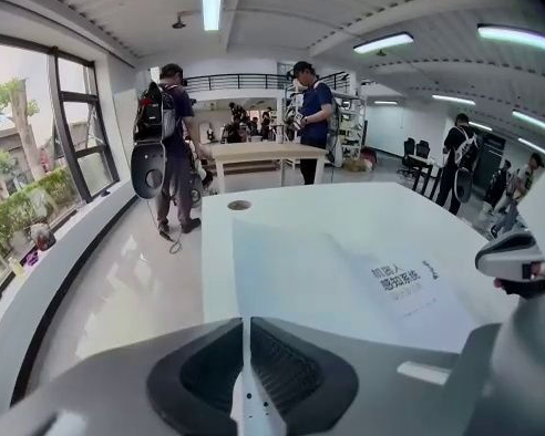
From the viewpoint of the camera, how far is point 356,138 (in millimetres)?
4296

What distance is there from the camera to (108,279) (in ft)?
3.106

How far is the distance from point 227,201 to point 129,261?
4.836 ft

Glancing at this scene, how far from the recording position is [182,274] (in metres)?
1.116

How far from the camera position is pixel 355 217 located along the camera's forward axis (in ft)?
1.213

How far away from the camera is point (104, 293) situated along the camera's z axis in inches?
32.45

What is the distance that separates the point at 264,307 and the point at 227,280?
0.074 metres

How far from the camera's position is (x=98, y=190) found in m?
1.704

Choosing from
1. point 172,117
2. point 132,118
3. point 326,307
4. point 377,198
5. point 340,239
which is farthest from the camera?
point 132,118

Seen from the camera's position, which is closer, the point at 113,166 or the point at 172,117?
the point at 172,117

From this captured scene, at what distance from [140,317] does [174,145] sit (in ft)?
4.417

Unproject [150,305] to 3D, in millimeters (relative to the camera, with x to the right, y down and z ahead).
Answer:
(-810, 585, 836)

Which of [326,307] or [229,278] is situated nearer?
[326,307]

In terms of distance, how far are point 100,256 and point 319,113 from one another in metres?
2.711

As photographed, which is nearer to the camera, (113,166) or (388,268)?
(388,268)

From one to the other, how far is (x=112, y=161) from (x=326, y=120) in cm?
326.9

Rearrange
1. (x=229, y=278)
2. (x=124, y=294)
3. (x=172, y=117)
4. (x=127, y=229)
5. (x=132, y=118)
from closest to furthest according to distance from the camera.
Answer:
1. (x=229, y=278)
2. (x=124, y=294)
3. (x=172, y=117)
4. (x=127, y=229)
5. (x=132, y=118)

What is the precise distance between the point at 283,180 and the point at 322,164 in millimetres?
977

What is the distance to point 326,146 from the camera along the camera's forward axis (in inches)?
70.35

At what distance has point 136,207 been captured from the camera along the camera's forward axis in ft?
7.070

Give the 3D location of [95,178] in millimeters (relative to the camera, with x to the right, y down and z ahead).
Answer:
(-2645, -713, 1709)

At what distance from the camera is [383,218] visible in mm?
378

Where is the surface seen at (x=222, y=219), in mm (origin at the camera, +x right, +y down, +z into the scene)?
(-105, 2, 339)
